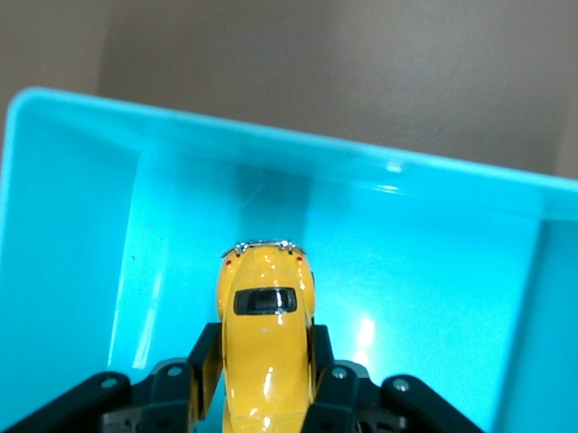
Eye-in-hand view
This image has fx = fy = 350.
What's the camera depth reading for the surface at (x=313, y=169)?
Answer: Roughly 22.0cm from the viewpoint.
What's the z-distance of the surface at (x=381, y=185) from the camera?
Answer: Its depth is about 23.4cm.
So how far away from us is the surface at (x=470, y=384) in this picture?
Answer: Somewhere near 24.9cm.
